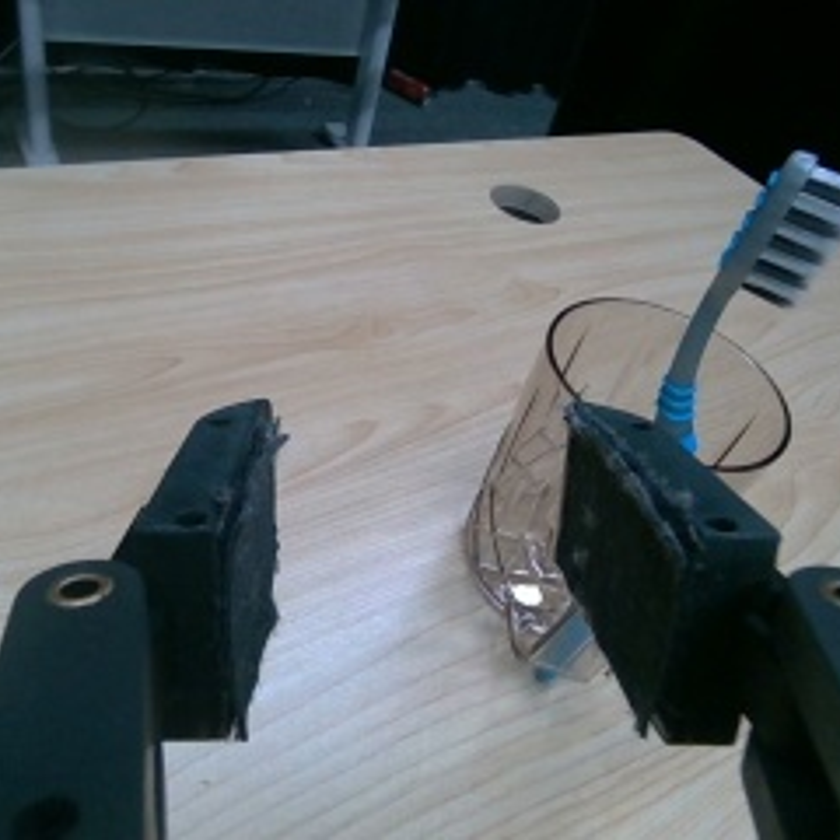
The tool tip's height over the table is 15.2 centimeters.
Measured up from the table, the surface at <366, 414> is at 0.0 centimeters.
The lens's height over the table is 23.4 centimeters.
